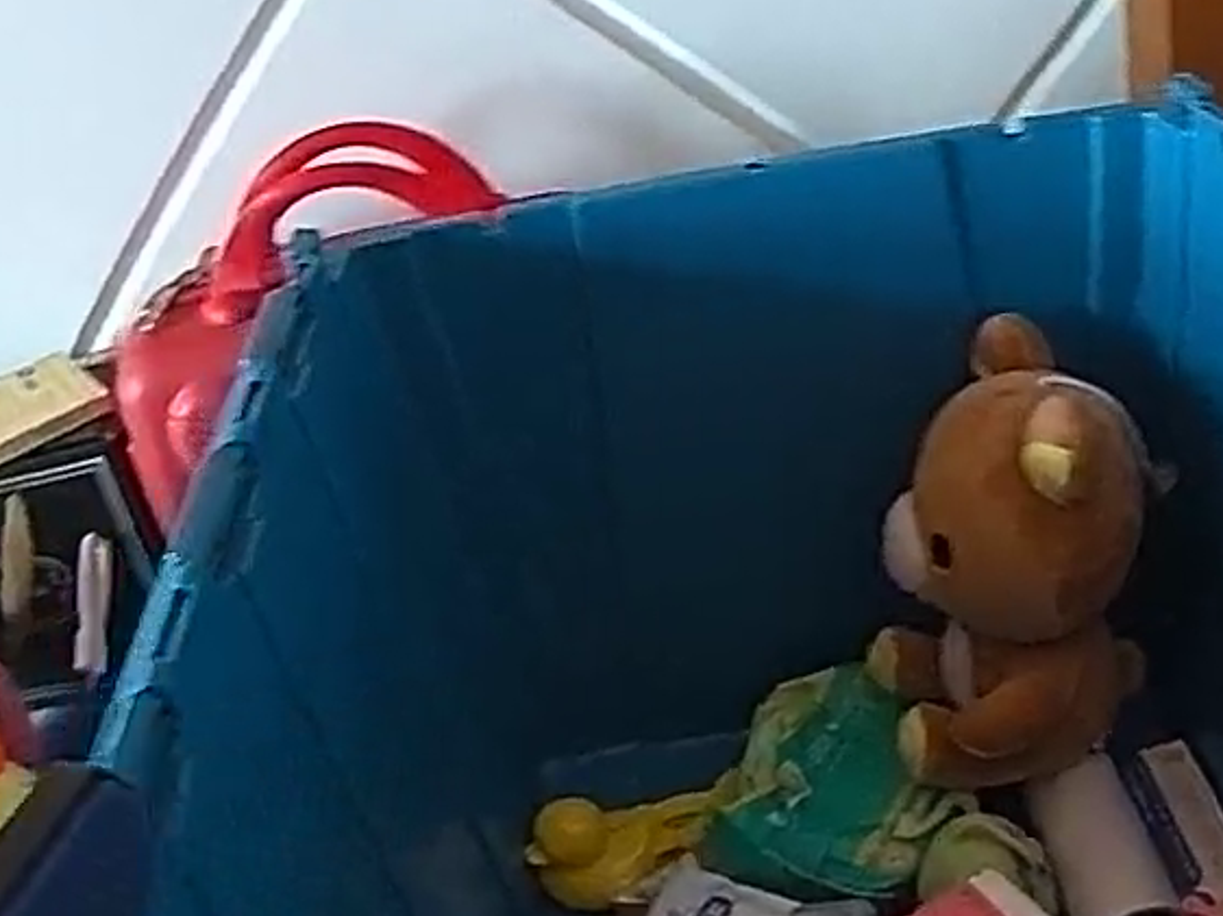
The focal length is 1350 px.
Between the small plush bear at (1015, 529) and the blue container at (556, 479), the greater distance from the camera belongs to the blue container.
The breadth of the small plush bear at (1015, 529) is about 10.6 cm.
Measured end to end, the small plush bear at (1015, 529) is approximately 20.5 cm.
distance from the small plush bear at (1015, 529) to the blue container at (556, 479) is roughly 22.1 cm
